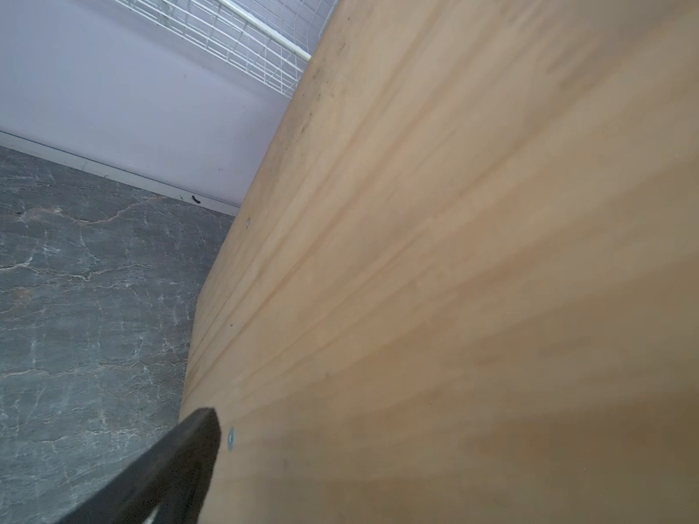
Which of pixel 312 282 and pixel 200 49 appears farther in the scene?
pixel 200 49

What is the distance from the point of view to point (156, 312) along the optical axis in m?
0.346

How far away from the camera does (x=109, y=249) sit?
1.135ft

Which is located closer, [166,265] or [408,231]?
[408,231]

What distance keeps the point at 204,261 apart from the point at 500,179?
417mm

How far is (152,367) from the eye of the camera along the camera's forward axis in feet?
1.050

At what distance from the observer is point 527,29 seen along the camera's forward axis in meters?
0.049

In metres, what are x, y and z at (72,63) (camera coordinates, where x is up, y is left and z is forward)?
(0.189, 0.282, 0.306)

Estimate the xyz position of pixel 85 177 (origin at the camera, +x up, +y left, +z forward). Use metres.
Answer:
(0.096, 0.319, 0.365)

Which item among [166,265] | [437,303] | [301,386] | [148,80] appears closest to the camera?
[437,303]

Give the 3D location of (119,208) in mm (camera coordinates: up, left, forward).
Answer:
(62, 283, 372)

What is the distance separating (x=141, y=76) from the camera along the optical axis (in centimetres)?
32.4

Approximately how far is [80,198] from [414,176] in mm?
439

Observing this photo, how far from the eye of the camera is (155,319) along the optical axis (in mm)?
342

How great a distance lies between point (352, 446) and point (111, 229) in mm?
408

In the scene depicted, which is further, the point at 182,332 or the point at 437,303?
the point at 182,332

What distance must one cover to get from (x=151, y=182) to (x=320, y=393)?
0.445m

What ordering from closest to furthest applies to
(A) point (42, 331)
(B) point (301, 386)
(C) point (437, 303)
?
(C) point (437, 303) < (B) point (301, 386) < (A) point (42, 331)

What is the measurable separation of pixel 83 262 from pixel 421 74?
1.319ft

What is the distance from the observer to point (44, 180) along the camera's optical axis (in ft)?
1.117

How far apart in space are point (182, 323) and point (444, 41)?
0.381 meters

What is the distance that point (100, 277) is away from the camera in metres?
0.330

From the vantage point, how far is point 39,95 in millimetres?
325
